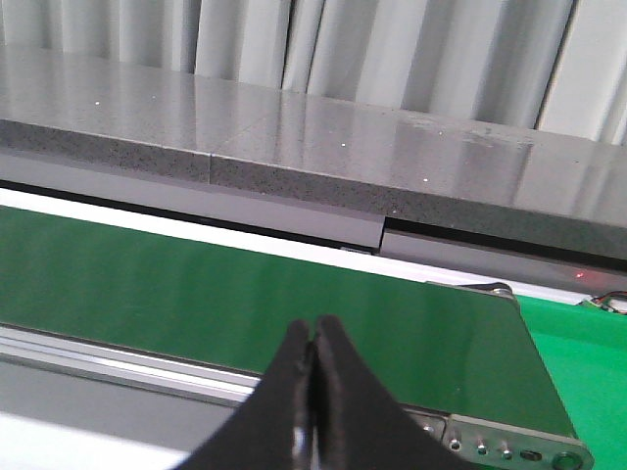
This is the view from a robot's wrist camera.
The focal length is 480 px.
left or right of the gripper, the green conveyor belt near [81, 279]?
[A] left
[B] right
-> A
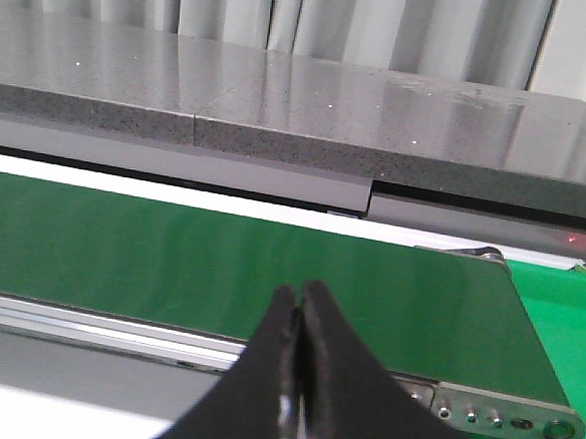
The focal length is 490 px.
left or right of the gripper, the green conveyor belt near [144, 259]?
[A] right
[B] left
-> B
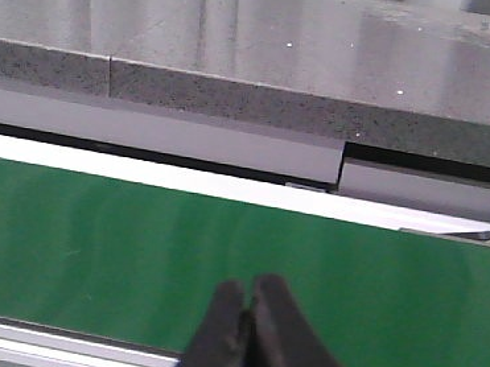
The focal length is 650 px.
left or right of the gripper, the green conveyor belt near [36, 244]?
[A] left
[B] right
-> A
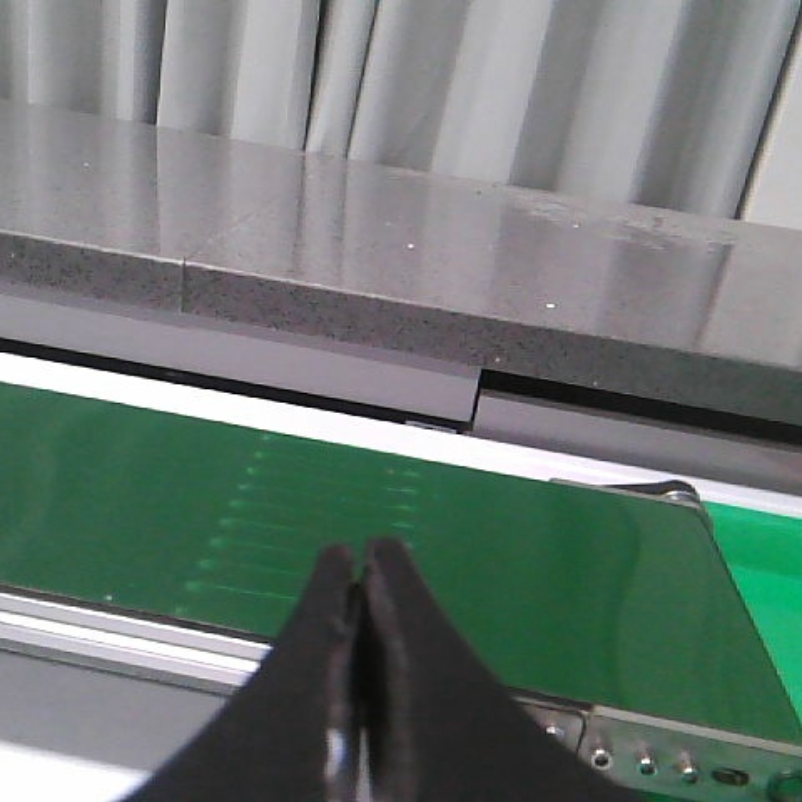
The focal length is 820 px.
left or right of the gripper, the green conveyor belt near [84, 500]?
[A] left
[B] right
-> A
